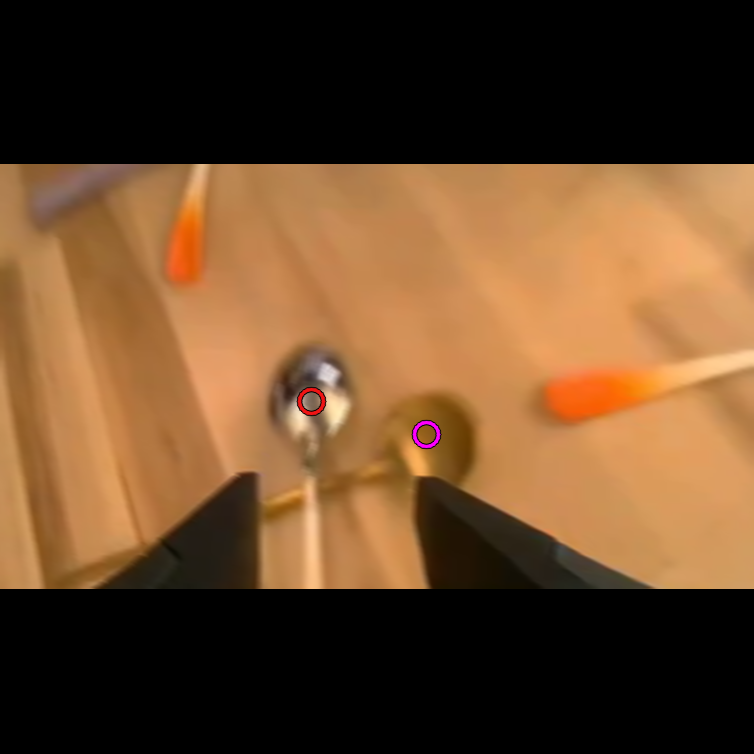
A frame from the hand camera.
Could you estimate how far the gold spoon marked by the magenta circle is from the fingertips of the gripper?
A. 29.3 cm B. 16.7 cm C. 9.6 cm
C
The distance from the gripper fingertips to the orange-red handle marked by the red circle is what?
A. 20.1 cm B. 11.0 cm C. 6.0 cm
B
